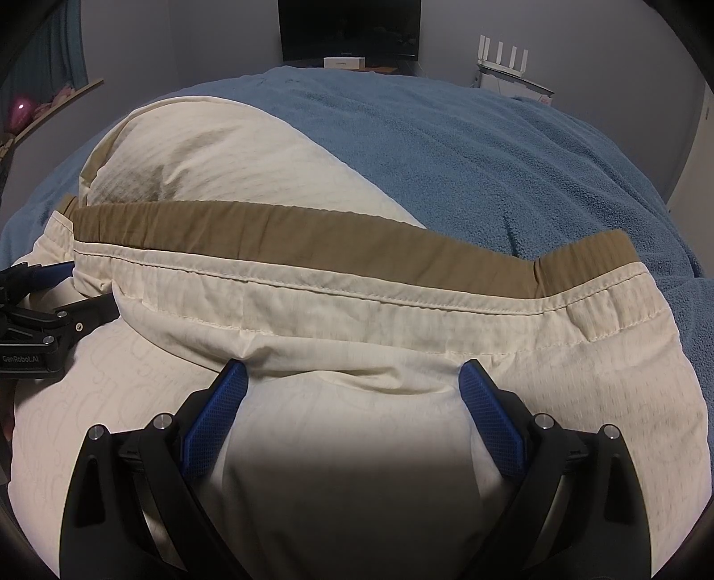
Do you have the blue blanket in sight?
=> yes
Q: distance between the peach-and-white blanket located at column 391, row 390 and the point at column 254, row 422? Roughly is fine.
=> can't see any peach-and-white blanket
Find the depth of the point at column 408, row 263. Roughly is fine.
=> 128 millimeters
